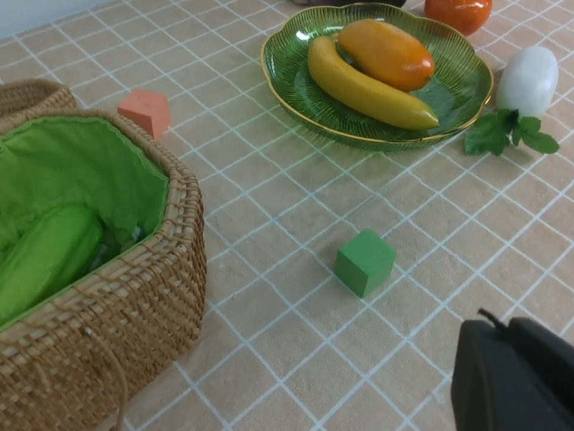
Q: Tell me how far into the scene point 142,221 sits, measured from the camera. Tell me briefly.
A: Point 142,221 appears at a camera distance of 0.406 m.
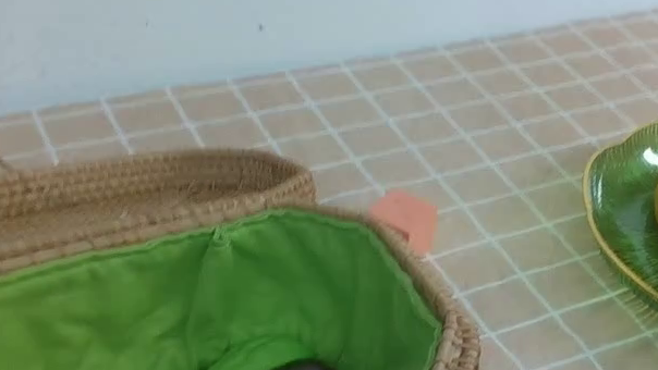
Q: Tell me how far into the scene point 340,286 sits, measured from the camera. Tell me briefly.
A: Point 340,286 appears at a camera distance of 0.491 m.
